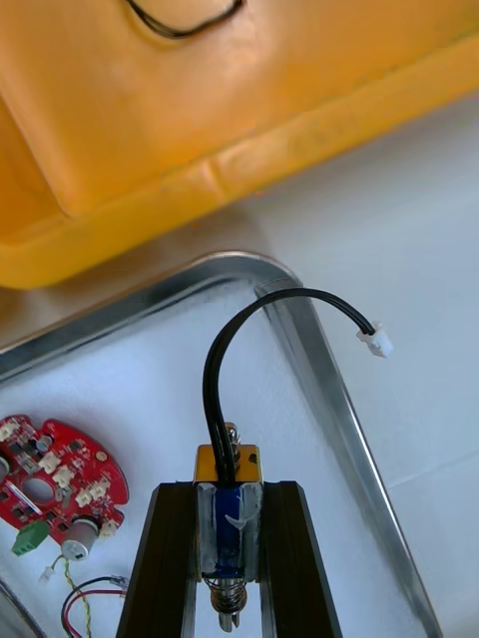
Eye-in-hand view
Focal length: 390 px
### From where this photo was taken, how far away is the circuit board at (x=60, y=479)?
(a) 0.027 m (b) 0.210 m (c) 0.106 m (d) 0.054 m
b

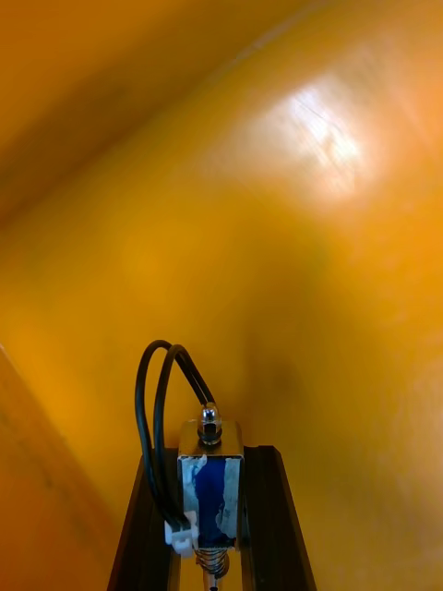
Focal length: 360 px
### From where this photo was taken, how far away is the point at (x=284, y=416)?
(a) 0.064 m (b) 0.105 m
b

